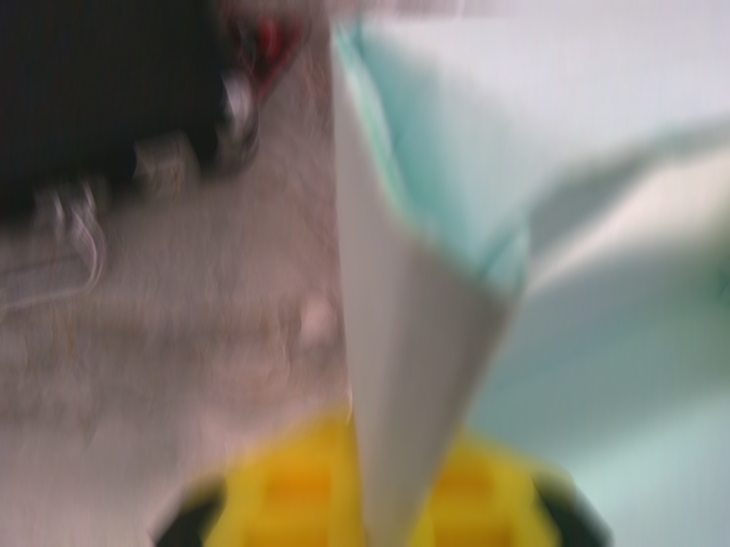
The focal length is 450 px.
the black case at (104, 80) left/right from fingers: left by 12.8 centimeters
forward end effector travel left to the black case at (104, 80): 15.7 centimeters
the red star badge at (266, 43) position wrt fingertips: left by 7.3 centimeters; up by 8.3 centimeters; forward by 26.1 centimeters
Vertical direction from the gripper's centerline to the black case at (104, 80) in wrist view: up
